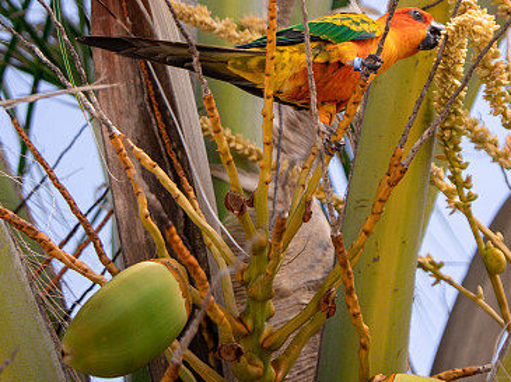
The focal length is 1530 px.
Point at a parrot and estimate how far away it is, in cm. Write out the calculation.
Pixel: (290, 66)
Edge pixels: (86, 44), (438, 41)
Apparent size = sqrt((438 - 86)^2 + (44 - 41)^2) = 352 px
Actual size: about 29.7 cm
Depth = focal length * actual size / apparent size = 1530 * 29.7 / 352 = 129.1 cm
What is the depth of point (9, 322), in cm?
126.5
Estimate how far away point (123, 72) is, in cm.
136.8
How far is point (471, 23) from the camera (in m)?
1.264
